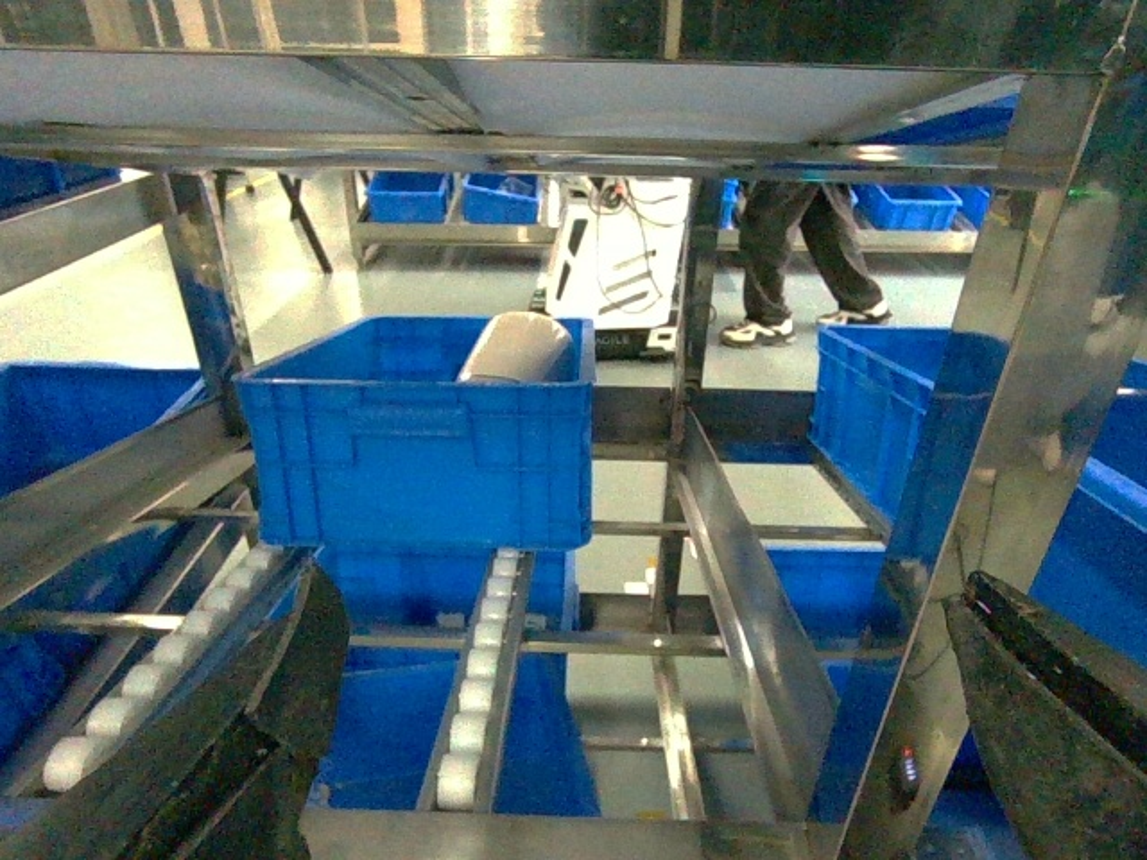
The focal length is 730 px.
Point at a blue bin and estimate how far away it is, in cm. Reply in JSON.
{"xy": [380, 455], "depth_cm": 65.0}
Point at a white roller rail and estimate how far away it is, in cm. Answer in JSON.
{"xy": [120, 712], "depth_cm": 47.2}
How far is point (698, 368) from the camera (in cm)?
99.6
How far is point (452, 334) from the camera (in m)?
1.009
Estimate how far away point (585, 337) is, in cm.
90.2
